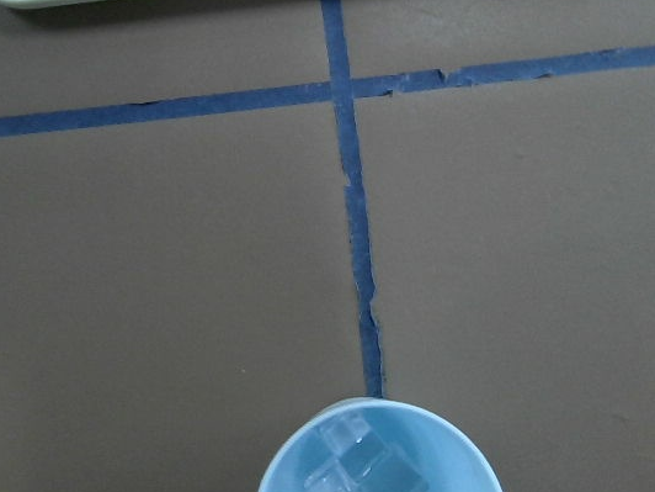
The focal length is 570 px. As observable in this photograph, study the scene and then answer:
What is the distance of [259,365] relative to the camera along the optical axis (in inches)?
10.45

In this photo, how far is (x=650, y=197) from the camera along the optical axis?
27.7 centimetres

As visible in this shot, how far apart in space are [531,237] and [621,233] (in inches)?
1.67

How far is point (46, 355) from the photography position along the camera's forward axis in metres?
0.265

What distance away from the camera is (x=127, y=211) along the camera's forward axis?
0.896ft

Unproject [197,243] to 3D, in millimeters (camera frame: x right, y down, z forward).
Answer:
(-63, -1, 272)

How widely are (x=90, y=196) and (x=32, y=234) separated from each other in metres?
0.033

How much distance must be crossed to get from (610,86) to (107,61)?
24.9 centimetres

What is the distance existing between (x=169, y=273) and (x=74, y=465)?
3.85 inches

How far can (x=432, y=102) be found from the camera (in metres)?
0.282

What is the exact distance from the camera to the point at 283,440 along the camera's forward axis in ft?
0.858

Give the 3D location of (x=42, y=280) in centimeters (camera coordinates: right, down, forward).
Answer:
(-13.7, 1.7, 26.9)

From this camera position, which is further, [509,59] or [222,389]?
[509,59]

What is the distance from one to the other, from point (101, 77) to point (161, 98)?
3.3cm

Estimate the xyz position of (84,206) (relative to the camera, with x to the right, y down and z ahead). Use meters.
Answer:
(-0.119, -0.019, 0.273)

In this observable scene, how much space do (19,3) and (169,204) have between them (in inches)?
5.07

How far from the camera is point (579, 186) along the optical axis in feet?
0.911

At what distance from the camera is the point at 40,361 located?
0.264 meters

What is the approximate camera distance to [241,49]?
283 millimetres
